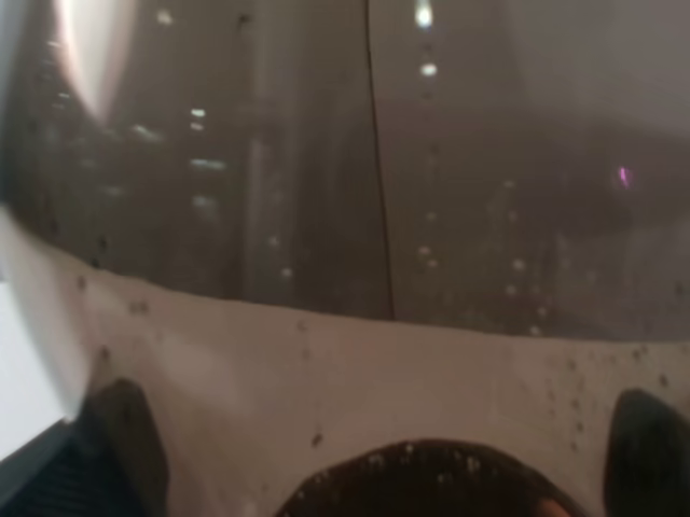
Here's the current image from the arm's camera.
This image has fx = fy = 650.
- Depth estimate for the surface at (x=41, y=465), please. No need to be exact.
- Estimated at 0.10m.
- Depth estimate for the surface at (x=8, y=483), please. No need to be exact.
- Estimated at 0.09m.
